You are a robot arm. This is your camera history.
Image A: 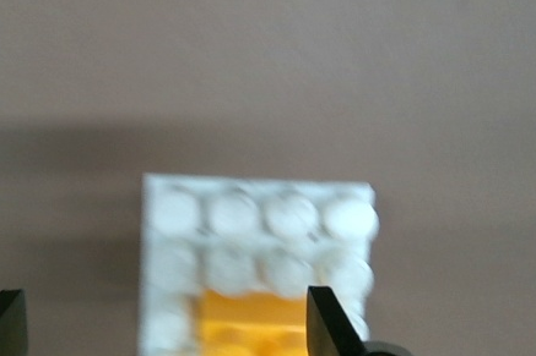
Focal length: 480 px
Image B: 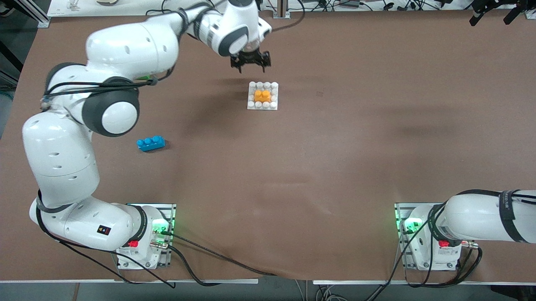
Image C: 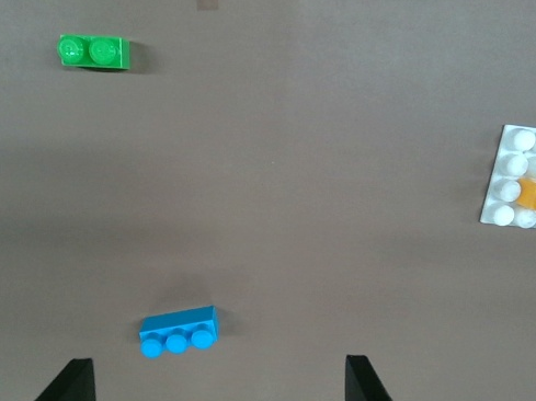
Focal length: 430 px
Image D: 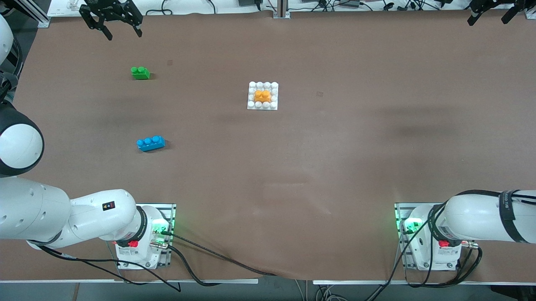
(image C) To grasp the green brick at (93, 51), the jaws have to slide left.
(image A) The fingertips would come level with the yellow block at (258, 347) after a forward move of 6.4 cm.
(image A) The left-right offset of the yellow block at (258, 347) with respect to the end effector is 3.9 cm to the right.
